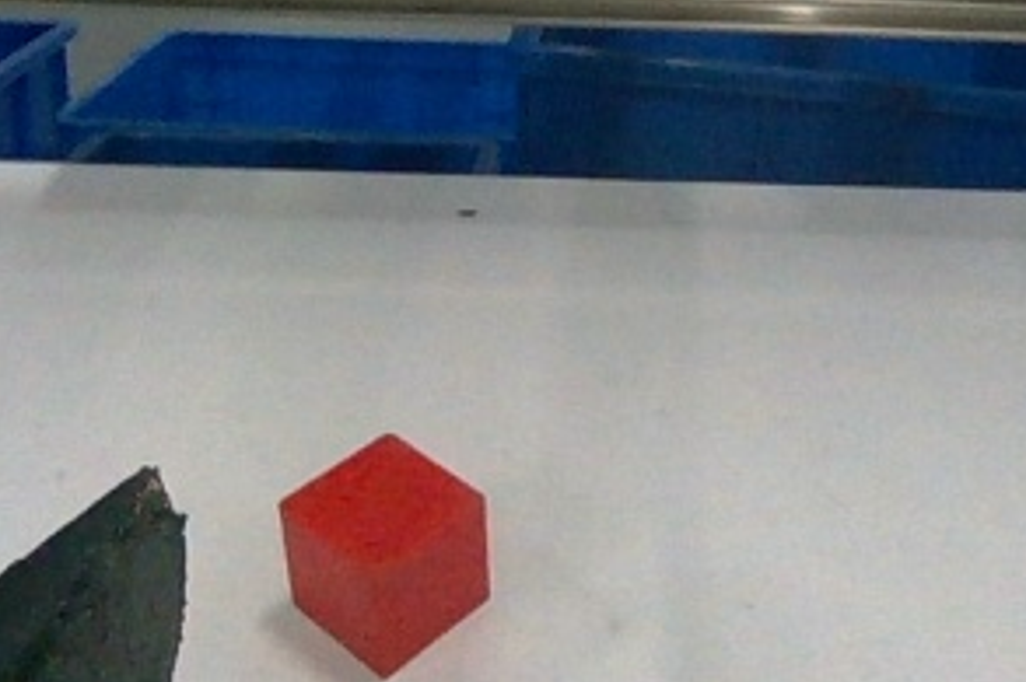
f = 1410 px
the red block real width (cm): 4.8
